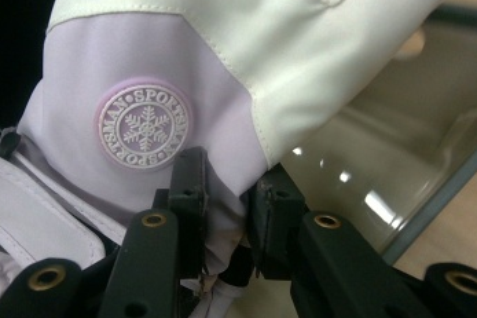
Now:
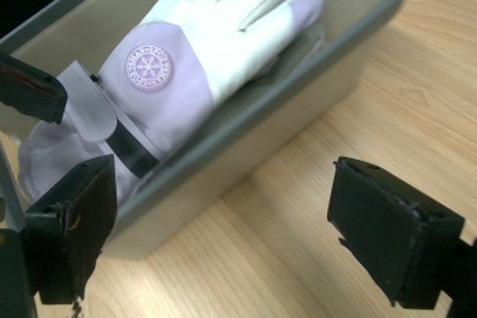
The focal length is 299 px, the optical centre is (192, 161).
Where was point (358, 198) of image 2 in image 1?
on the gripper
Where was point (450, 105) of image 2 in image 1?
out of view
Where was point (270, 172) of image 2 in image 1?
hidden
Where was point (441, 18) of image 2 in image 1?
out of view
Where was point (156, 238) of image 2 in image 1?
out of view
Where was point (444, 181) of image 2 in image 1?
out of view
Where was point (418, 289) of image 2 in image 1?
on the gripper
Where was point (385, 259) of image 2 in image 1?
on the gripper
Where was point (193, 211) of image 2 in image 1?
out of view
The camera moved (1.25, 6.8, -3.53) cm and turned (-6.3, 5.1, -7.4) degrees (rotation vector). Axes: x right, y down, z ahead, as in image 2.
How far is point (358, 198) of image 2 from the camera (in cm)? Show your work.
Match in image 1: it moves with the camera, so can't triangulate
Depth by eye ≈ 8.4 cm
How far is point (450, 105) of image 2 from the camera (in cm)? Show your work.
Match in image 1: out of view, so can't triangulate
Depth by eye ≈ 21.0 cm
